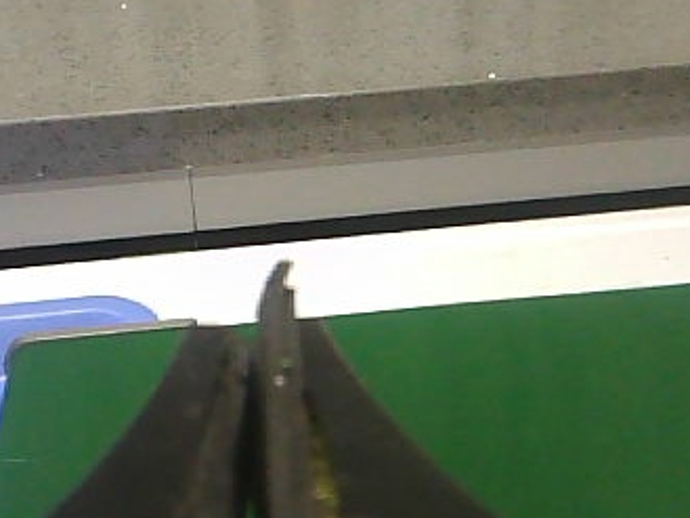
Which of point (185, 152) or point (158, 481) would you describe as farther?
point (185, 152)

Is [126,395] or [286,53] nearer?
[126,395]

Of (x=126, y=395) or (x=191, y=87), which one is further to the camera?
(x=191, y=87)

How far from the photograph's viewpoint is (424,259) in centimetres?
60.8

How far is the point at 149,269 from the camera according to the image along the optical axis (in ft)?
1.96

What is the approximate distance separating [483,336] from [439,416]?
0.05m

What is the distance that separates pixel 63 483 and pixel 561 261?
336 mm

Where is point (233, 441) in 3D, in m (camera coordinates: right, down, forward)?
(-0.010, 0.017, 0.097)

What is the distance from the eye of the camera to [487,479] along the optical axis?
1.191 ft

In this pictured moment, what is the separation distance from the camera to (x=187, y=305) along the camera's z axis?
0.57 metres

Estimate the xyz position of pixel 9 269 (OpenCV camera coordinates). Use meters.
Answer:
(-0.198, 0.007, 0.597)

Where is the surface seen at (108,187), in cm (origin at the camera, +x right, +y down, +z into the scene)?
(-13.7, -4.1, 58.5)

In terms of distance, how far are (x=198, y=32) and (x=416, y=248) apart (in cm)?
20.6

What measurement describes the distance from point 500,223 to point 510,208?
0.01 meters

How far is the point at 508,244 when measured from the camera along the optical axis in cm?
62.0

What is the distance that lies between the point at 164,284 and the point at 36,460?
0.725 ft

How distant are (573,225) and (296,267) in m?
0.17

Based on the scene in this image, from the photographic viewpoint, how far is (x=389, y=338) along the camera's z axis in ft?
1.40

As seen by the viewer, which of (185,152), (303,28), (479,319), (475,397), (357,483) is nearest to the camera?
(357,483)

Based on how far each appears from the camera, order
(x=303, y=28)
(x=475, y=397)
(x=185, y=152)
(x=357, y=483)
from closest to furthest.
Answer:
(x=357, y=483)
(x=475, y=397)
(x=185, y=152)
(x=303, y=28)

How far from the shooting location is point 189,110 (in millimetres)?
564

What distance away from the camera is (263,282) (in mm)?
588

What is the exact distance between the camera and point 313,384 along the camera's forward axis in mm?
98
